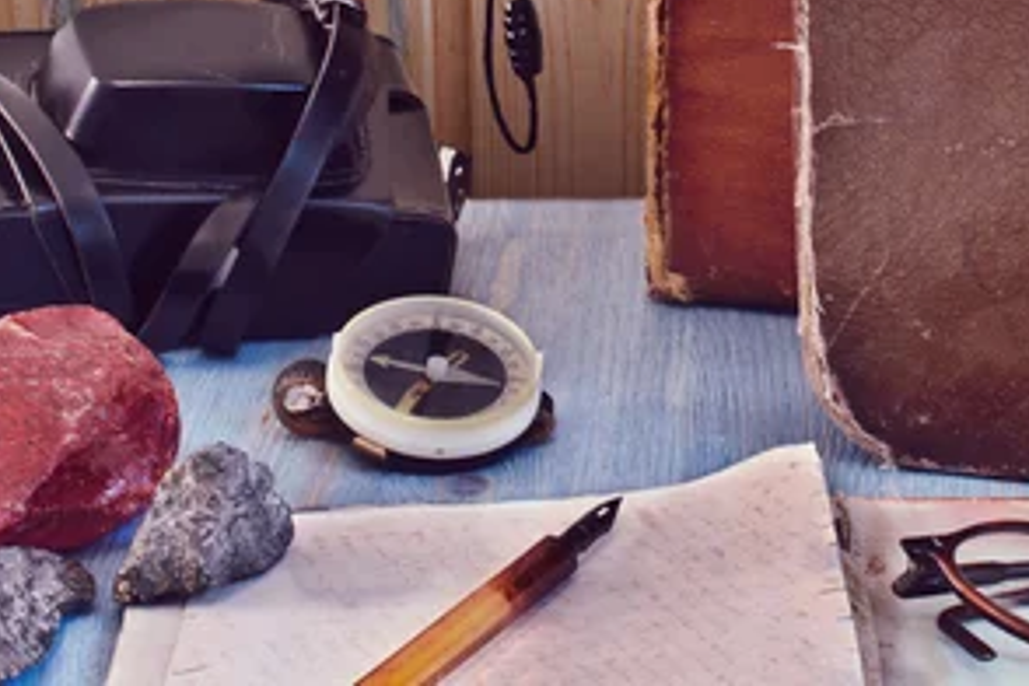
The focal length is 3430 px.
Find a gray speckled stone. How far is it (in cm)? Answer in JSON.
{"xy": [208, 530], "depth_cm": 81.9}
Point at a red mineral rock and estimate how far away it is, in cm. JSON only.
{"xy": [1, 439], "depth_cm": 84.7}
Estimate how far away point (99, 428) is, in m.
0.858
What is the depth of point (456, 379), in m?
0.935
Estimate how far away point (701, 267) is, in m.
1.035
